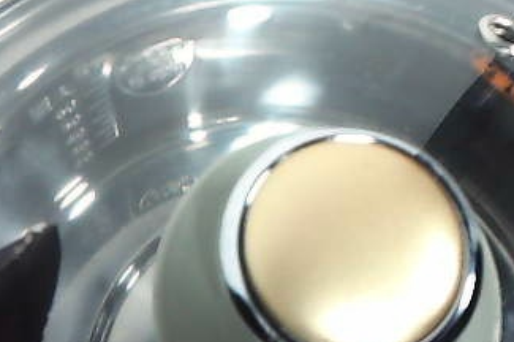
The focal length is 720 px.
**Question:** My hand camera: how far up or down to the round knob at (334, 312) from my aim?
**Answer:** down by 0.005m

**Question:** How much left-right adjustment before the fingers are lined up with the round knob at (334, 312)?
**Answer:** right by 0.005m

